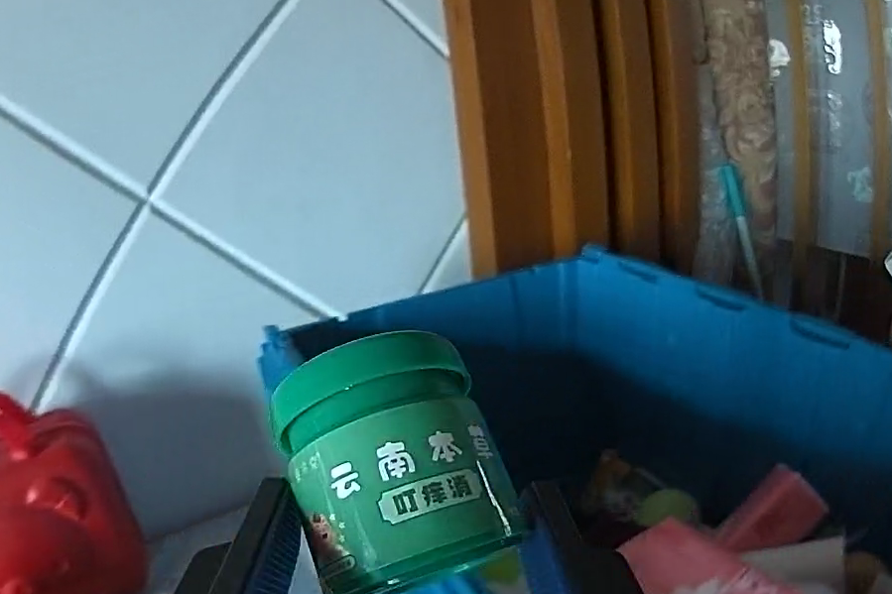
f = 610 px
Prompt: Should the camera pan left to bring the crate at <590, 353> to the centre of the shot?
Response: no

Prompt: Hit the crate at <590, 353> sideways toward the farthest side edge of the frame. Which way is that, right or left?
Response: left

